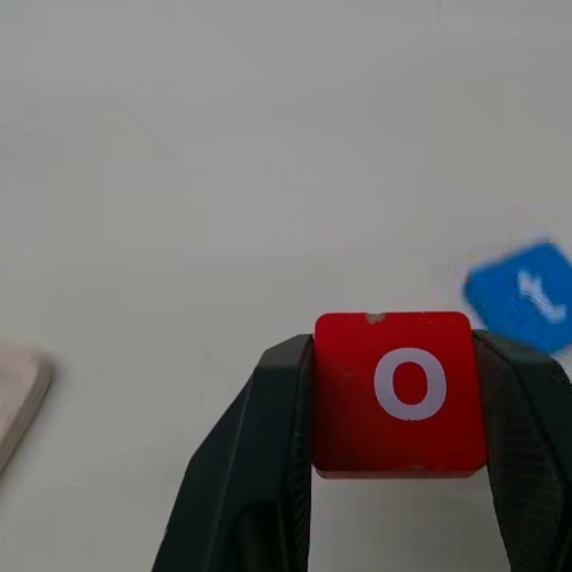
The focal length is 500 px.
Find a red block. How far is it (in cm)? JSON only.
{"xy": [395, 379], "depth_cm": 9.2}
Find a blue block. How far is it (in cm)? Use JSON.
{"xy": [530, 296], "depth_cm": 15.5}
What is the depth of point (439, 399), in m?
0.090
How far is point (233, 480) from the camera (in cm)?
6.1
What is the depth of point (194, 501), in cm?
6.1
